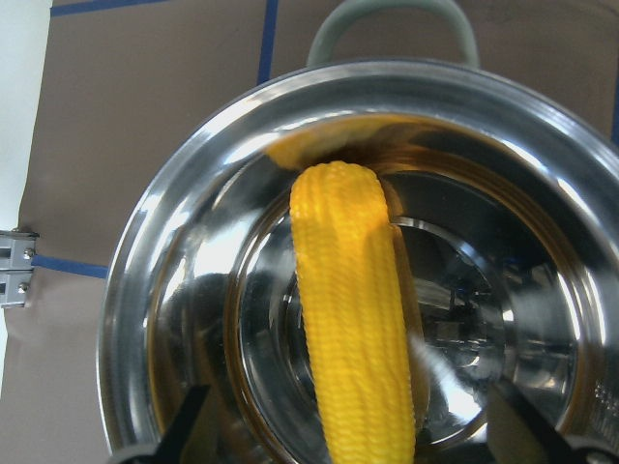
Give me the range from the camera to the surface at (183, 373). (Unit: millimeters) 235 mm.
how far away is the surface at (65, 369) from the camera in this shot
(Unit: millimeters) 385 mm.
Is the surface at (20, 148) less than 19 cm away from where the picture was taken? No.
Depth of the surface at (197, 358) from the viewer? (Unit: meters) 0.246 m.
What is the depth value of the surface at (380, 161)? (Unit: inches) 9.2 in.
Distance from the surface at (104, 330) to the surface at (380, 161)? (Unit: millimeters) 159 mm.
